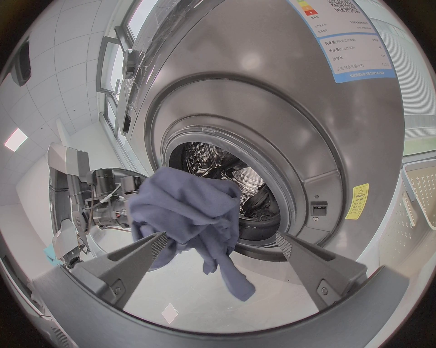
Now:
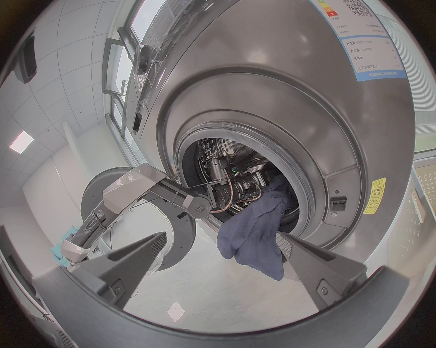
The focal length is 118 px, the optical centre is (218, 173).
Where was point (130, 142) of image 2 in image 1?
[123, 142]
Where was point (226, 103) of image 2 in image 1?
[208, 108]
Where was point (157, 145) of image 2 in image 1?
[146, 147]
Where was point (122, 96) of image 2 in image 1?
[116, 95]
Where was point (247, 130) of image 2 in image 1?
[225, 135]
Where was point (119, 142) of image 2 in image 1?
[112, 142]
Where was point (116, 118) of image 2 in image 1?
[110, 117]
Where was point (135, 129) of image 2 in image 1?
[125, 130]
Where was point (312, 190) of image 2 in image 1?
[292, 194]
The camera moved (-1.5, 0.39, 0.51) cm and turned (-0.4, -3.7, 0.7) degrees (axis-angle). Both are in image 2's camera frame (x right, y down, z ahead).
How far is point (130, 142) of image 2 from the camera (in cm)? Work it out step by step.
In image 1: (123, 142)
Lens distortion: too large to triangulate
Depth by eye ≈ 258.2 cm
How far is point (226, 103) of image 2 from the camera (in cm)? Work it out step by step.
In image 1: (208, 108)
Lens distortion: too large to triangulate
Depth by eye ≈ 13.0 cm
